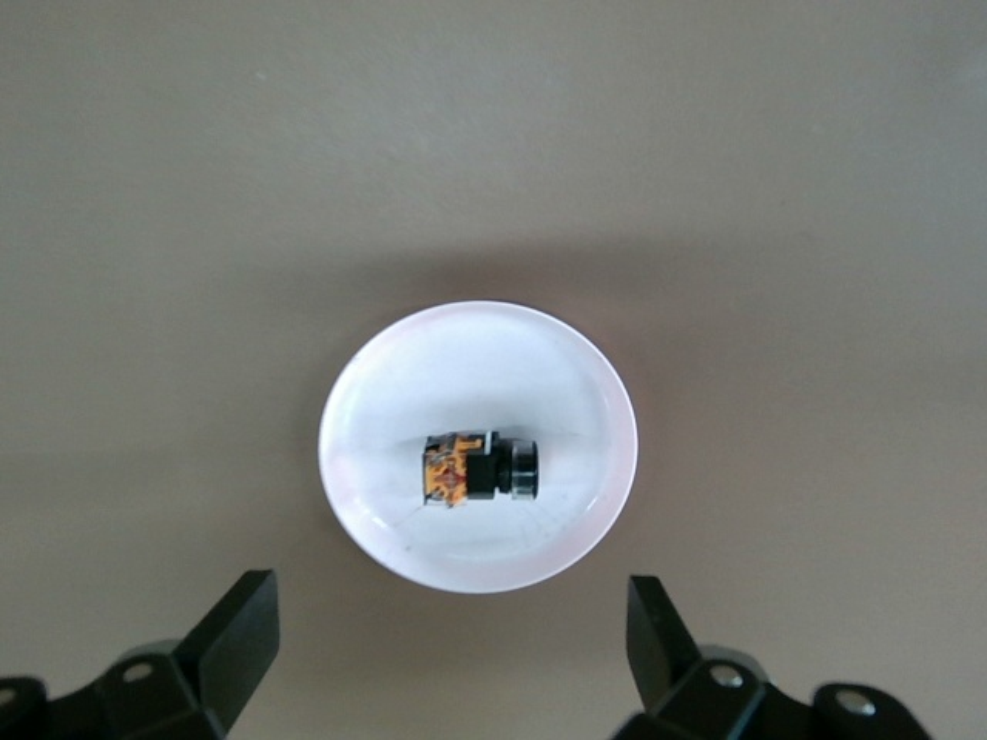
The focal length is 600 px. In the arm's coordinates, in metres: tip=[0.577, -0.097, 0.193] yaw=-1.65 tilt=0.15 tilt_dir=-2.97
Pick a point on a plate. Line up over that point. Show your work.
Plate: pixel (464, 363)
Where the gripper would land: (463, 389)
Offset right in the picture: about 0.002 m
Offset up in the picture: about 0.016 m
Picture right, in the arm's axes = (cos(yaw), sin(yaw)) = (cos(-1.65), sin(-1.65)) = (-0.079, -0.997)
Picture up, in the arm's axes = (-sin(yaw), cos(yaw)) = (0.997, -0.079)
Move = offset right * picture right + offset up * picture up = 0.002 * (-0.079, -0.997) + 0.016 * (0.997, -0.079) = (0.016, -0.003) m
Target = tip + move = (0.577, -0.097) + (0.016, -0.003) = (0.593, -0.100) m
Distance to move = sqrt(0.016^2 + (-0.003)^2) = 0.016 m
Lined up before the move (within 0.02 m)? 0.016 < 0.02, so yes
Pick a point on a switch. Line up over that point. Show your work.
Switch: pixel (474, 469)
Where the gripper would land: (463, 389)
Offset right in the picture: about 0.006 m
Offset up in the picture: about -0.040 m
Picture right, in the arm's axes = (cos(yaw), sin(yaw)) = (cos(-1.65), sin(-1.65)) = (-0.079, -0.997)
Picture up, in the arm's axes = (-sin(yaw), cos(yaw)) = (0.997, -0.079)
Move = offset right * picture right + offset up * picture up = 0.006 * (-0.079, -0.997) + (-0.040) * (0.997, -0.079) = (-0.040, -0.003) m
Target = tip + move = (0.577, -0.097) + (-0.040, -0.003) = (0.537, -0.100) m
Distance to move = sqrt((-0.040)^2 + (-0.003)^2) = 0.040 m
Lined up before the move (within 0.02 m)? 0.040 >= 0.02, so no
